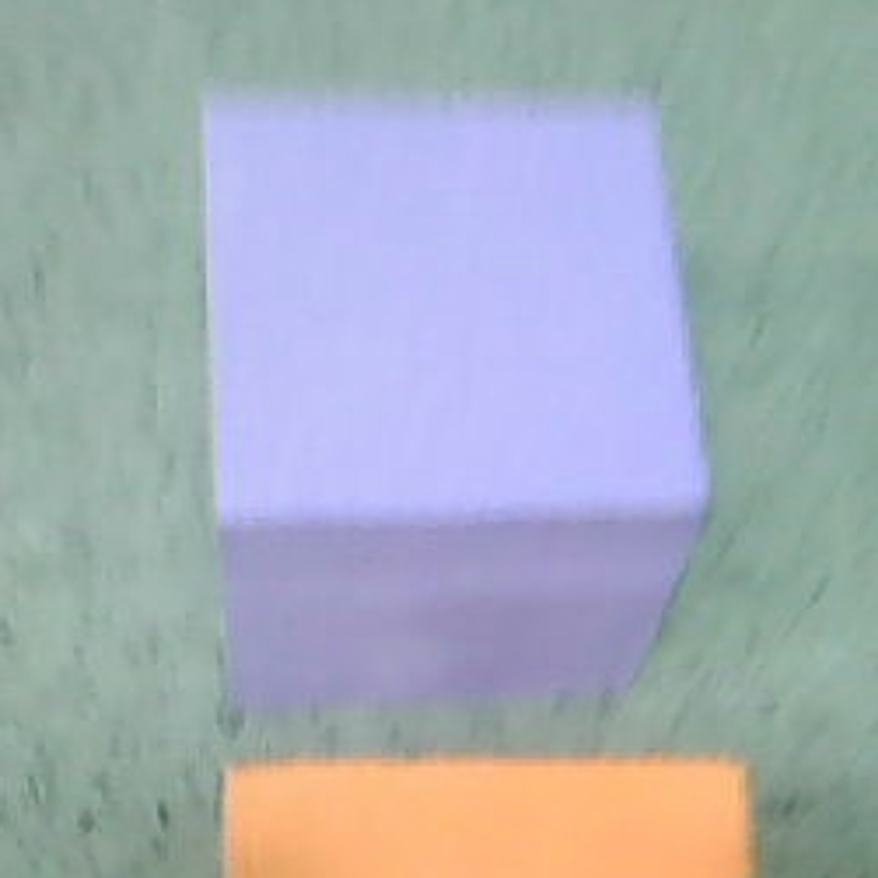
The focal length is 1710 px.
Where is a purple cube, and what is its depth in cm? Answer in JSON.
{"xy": [459, 442], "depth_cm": 21.1}
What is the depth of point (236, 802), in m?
0.19
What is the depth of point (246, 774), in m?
0.19
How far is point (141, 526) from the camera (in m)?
0.27
